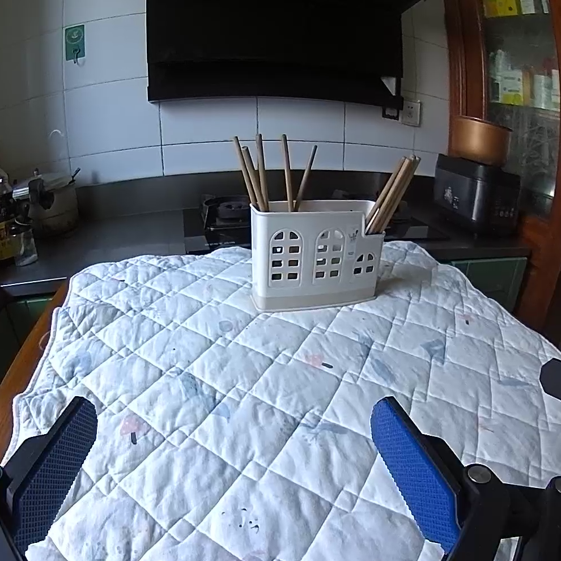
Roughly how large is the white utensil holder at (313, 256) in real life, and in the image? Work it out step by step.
Actual size ≈ 15.6 cm
Edges: (316, 200), (318, 307)
Apparent size = sqrt((318 - 316)^2 + (307 - 200)^2) = 107 px
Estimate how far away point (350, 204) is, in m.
0.49
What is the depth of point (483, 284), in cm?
87.0
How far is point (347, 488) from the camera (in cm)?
23.9
